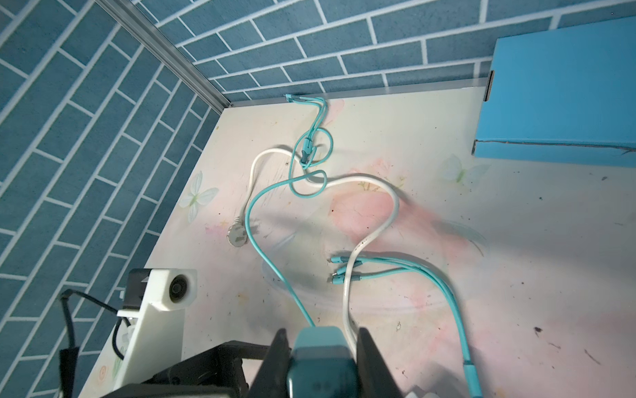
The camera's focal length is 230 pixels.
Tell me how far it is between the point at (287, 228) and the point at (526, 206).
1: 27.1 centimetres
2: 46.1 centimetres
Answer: 1
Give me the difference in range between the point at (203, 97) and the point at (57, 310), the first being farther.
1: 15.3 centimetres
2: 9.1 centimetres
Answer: 1
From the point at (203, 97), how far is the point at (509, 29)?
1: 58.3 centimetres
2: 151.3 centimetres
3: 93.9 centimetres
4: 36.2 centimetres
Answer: 1
